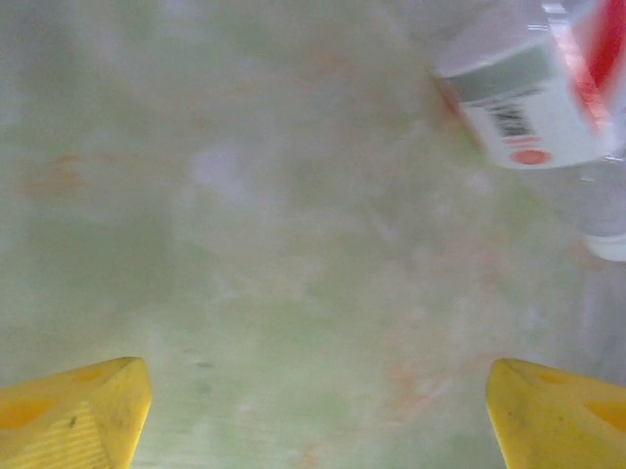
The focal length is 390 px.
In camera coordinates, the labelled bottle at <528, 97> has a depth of 12.5 centimetres.
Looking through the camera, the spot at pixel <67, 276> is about 9.9 centimetres away.
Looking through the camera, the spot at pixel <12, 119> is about 9.2 centimetres away.
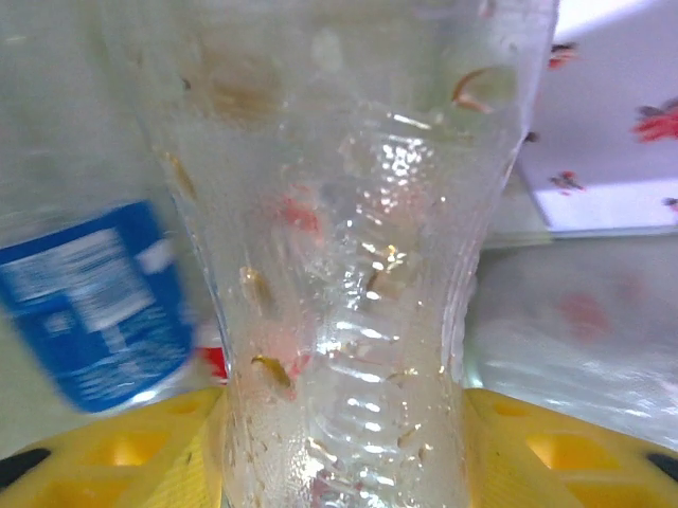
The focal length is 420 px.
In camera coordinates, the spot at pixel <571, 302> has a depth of 44.0 centimetres.
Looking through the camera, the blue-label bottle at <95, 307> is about 15.5 centimetres away.
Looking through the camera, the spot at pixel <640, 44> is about 45.7 centimetres away.
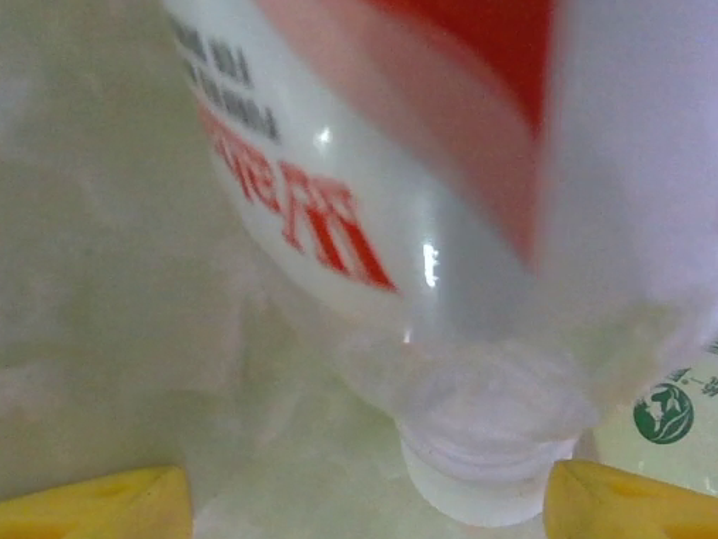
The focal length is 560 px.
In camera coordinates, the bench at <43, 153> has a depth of 6.8 centimetres.
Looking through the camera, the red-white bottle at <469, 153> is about 7.9 centimetres away.
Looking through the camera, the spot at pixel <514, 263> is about 8.7 centimetres away.
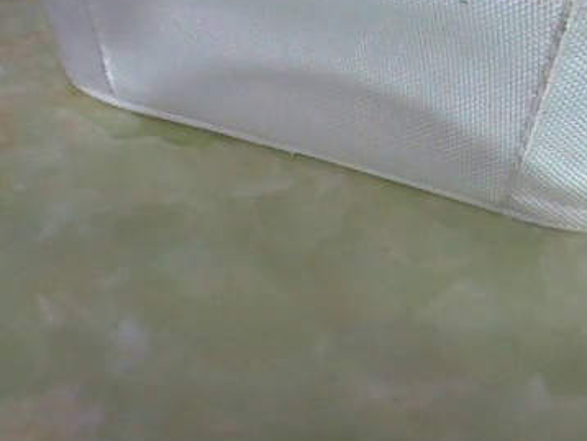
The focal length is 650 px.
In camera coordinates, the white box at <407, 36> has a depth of 17.7 centimetres.
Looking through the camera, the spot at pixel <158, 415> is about 17.4 centimetres away.
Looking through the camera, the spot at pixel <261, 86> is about 21.4 centimetres away.
